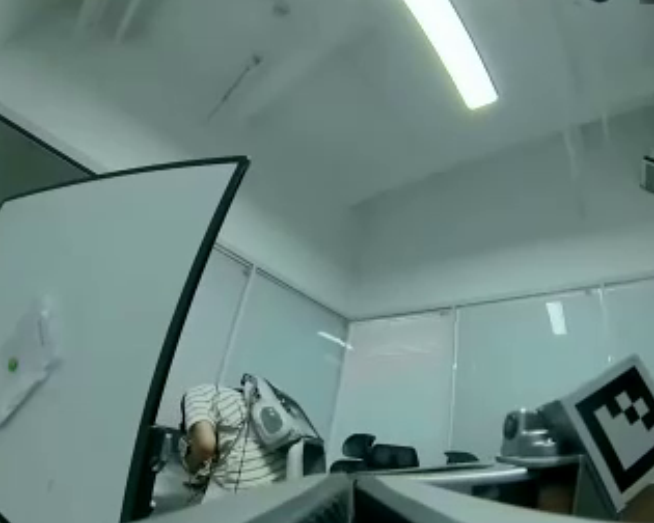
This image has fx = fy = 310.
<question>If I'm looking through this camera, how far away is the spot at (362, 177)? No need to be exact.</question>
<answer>325 centimetres</answer>
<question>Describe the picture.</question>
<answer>A tilted, low view of a room shows a large white panel with a dark frame on the left, a person in a striped top bending over near some equipment, dark chairs, a black-and-white square marker on the right, and a bright ceiling light.</answer>
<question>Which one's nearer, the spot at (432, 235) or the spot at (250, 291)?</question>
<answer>the spot at (250, 291)</answer>
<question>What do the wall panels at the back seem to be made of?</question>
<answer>They seem to be made of frosted or coated glass.</answer>
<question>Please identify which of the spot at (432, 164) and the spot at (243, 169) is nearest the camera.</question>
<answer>the spot at (243, 169)</answer>
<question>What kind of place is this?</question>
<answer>an indoor office or lab room</answer>
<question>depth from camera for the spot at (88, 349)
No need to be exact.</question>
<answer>49 centimetres</answer>
